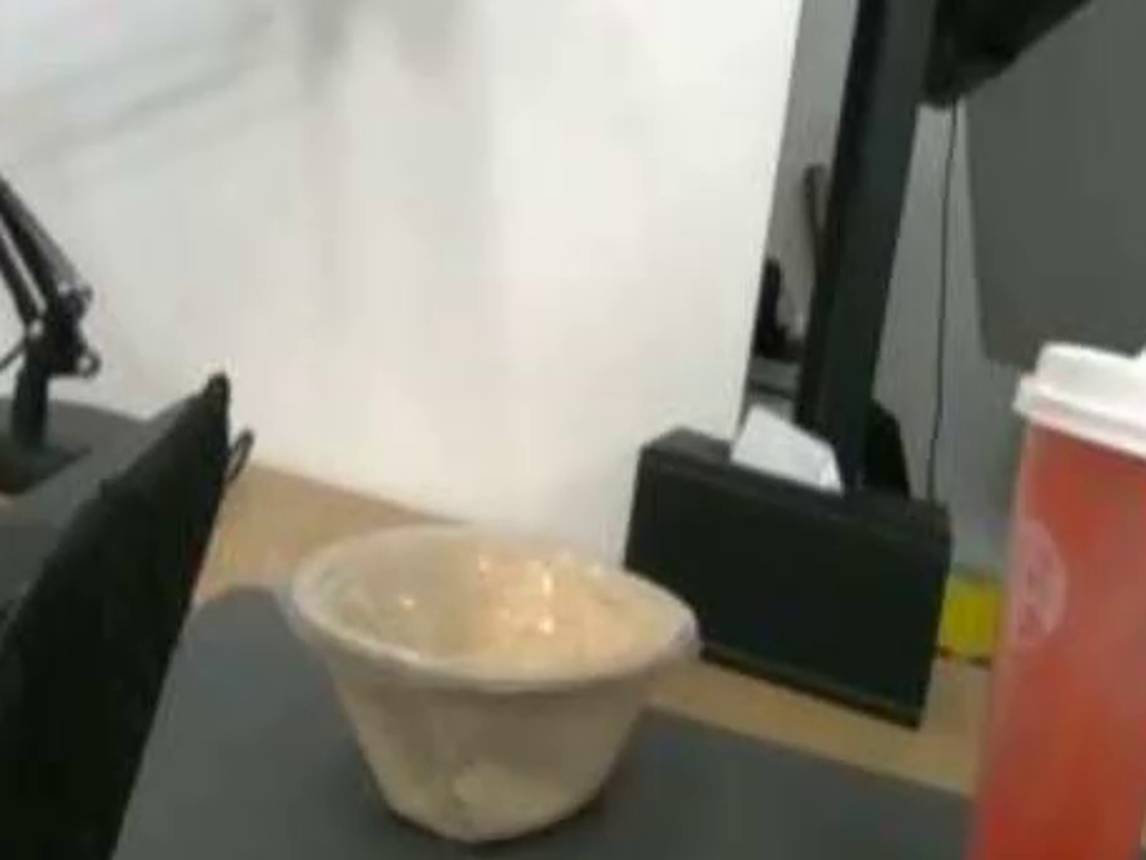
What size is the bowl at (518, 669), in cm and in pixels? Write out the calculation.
True size ~ 14.3 cm
Edge pixels: (446, 527), (586, 802)
Apparent size = sqrt((586 - 446)**2 + (802 - 527)**2) = 309 px
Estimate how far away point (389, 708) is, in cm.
45.6
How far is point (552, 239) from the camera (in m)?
0.960
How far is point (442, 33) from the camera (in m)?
0.962
